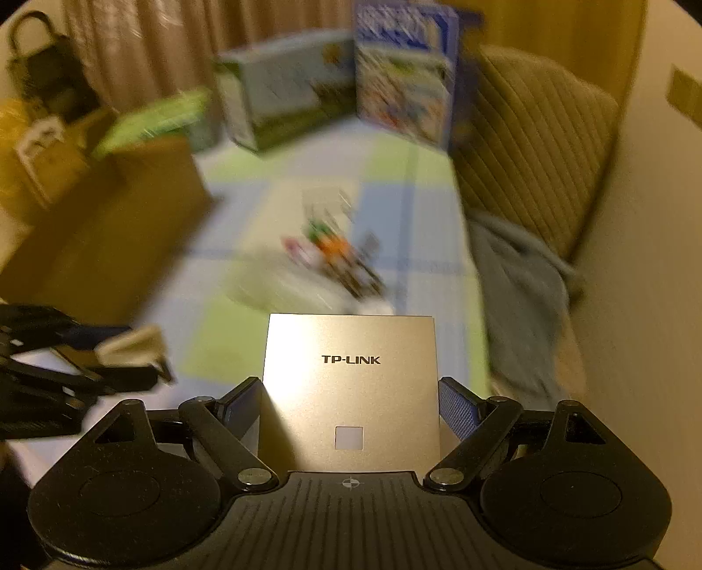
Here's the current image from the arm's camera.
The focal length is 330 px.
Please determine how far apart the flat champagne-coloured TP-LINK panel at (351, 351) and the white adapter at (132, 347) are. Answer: 14.3 cm
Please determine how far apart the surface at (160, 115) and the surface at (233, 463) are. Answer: 81.4 cm
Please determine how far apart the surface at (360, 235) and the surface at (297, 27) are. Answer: 130.1 cm
